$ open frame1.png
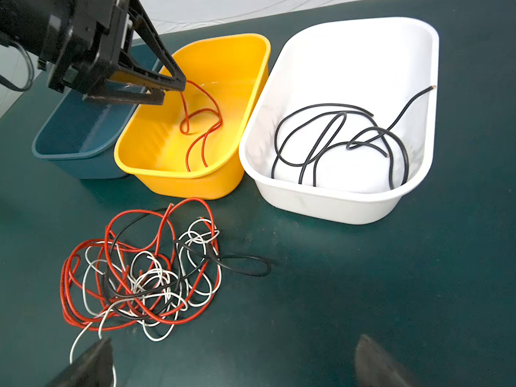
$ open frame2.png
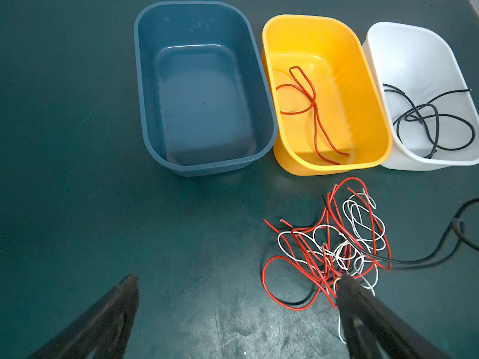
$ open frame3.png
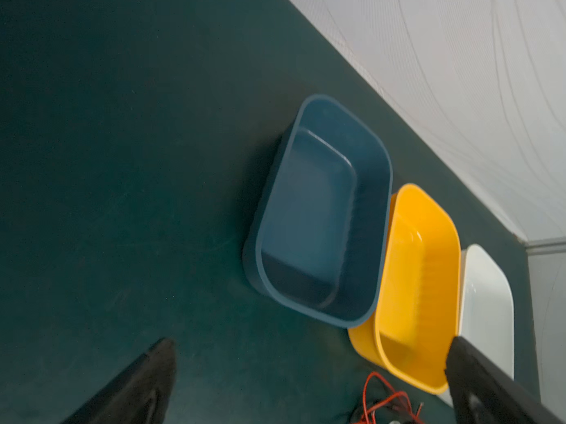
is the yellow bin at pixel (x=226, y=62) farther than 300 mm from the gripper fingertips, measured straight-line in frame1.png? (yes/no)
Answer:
Yes.
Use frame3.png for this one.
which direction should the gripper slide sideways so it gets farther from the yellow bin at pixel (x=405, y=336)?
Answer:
Left.
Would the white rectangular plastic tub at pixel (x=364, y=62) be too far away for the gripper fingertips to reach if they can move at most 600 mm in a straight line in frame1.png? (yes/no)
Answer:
No.
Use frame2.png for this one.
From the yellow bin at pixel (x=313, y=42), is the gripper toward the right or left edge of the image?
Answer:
Left.
